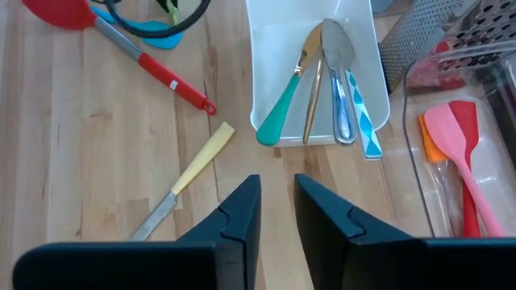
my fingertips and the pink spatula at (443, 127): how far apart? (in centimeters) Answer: 30
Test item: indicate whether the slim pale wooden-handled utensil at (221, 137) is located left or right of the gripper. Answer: left
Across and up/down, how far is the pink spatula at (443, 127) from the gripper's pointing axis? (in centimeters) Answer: 22 to the right, then 4 down
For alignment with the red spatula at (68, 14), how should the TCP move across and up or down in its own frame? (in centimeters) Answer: 28 to the left, then 10 up
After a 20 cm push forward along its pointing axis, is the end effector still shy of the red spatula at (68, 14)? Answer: Yes.
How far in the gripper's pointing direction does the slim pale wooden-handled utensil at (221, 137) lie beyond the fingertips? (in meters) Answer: 0.22
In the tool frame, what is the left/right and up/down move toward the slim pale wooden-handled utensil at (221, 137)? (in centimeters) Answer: 6 to the left, then 5 down
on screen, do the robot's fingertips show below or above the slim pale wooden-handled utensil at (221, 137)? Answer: Below.
